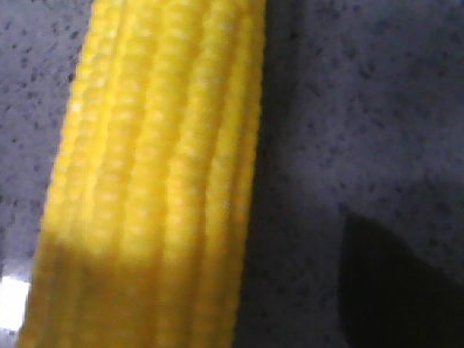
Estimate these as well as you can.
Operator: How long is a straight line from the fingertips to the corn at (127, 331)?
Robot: 1.4 cm
